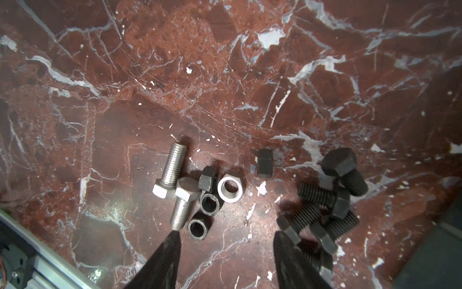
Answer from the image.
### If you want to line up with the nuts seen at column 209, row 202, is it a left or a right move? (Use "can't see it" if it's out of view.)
Left

